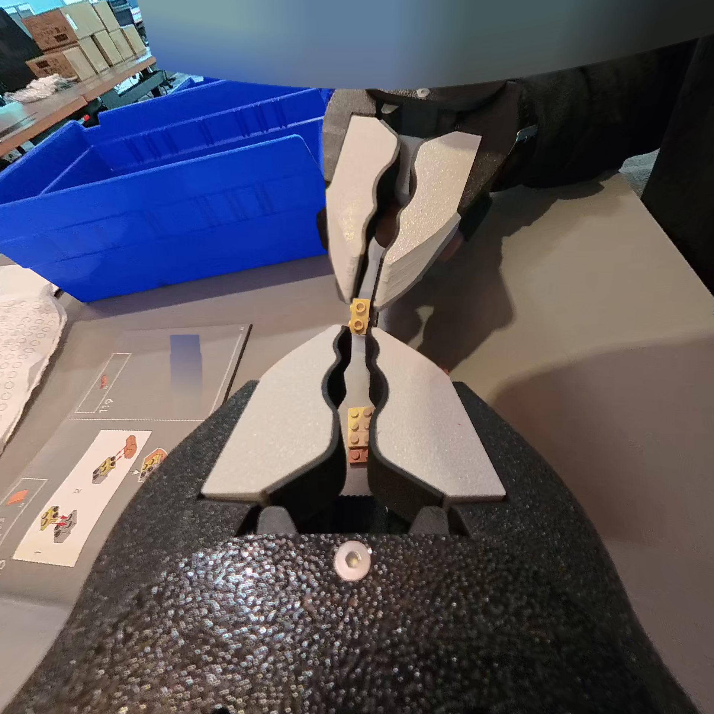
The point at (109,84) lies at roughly one hundred sixty-seven centimetres from the camera.
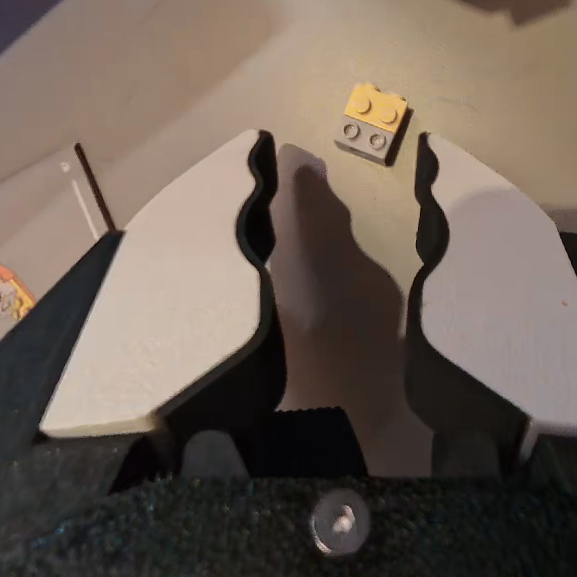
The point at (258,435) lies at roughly seventeen centimetres from the camera.
